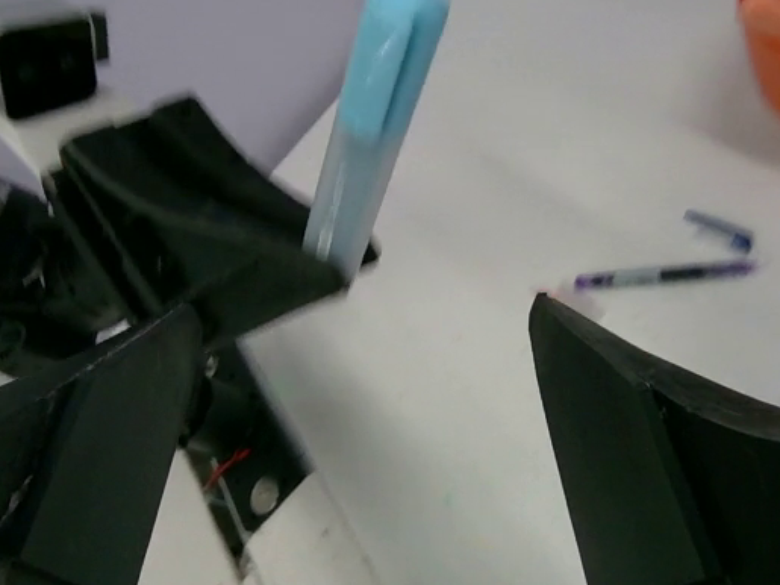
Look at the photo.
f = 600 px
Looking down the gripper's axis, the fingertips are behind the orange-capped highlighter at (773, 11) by 23cm.
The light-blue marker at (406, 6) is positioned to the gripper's right.
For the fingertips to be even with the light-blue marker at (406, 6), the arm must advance 6cm.
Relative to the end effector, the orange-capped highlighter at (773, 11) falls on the right.
